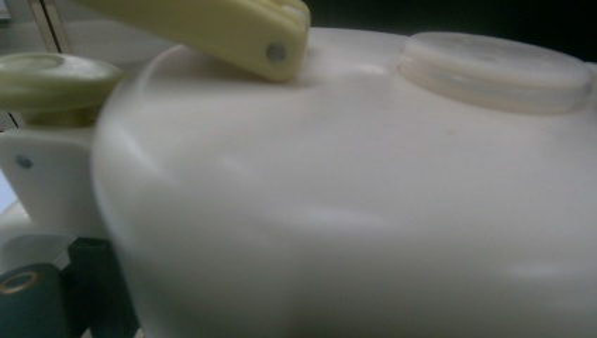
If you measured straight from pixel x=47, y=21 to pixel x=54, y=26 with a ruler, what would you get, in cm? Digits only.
2.0
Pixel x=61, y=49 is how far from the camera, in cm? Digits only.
105.5
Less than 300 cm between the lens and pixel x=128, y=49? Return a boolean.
true
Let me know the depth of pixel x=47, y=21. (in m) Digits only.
0.998
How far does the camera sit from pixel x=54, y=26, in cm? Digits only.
101.4
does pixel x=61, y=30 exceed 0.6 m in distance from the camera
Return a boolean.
true
